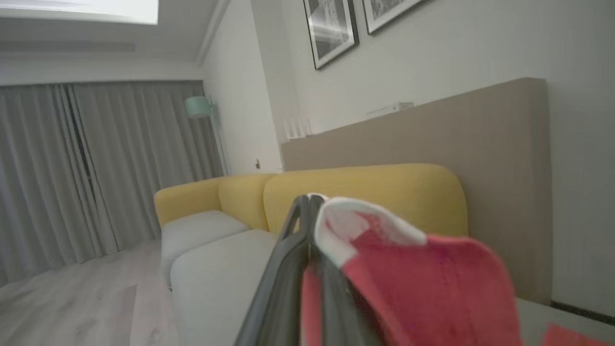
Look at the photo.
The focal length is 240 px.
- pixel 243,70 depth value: 2.12 m
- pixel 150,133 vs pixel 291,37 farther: Pixel 150,133
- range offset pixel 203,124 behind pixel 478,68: 2.44 m
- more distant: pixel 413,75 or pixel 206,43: Pixel 206,43
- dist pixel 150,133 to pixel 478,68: 3.43 m
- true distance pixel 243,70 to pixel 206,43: 1.08 m
